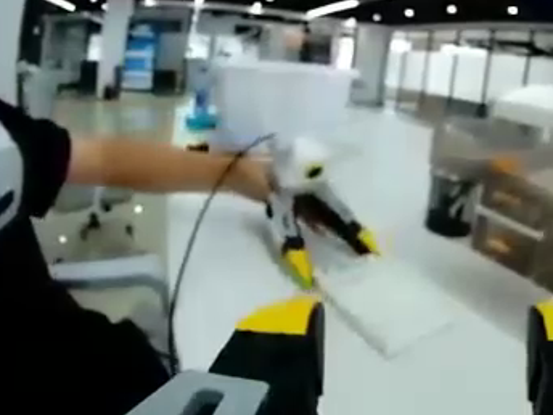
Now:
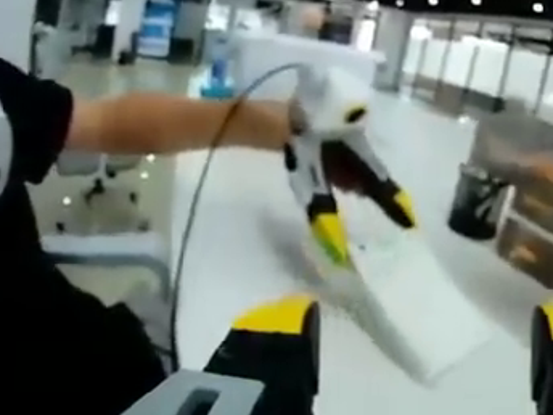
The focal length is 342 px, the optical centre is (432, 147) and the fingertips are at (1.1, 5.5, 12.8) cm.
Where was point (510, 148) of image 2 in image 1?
[474, 148]
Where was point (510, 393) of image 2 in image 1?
[499, 382]
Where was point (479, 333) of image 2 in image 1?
[453, 317]
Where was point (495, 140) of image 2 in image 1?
[459, 142]
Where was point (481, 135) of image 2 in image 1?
[438, 140]
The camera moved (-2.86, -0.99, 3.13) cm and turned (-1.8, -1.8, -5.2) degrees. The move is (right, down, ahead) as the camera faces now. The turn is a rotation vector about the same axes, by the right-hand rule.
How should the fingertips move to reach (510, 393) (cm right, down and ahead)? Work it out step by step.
Match in image 1: (499, 382)
Lens distortion: too large to triangulate
Depth by eye: about 22.4 cm
Right of the camera: about 6.5 cm
Down from the camera: about 20.4 cm
From the fingertips = (right, down, depth) - fingertips = (6.5, 20.4, 22.4) - (1.1, 5.5, 12.8) = (5.4, 14.9, 9.6) cm
Between the fingers? no
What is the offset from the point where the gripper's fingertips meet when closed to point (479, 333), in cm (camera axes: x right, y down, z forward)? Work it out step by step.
Match in image 1: (453, 317)
Lens distortion: too large to triangulate
Depth by eye: about 28.7 cm
Right of the camera: about 4.5 cm
Down from the camera: about 17.7 cm
From the fingertips = (right, down, depth) - fingertips = (4.5, 17.7, 28.7) - (1.1, 5.5, 12.8) = (3.4, 12.2, 15.9) cm
Between the fingers? no
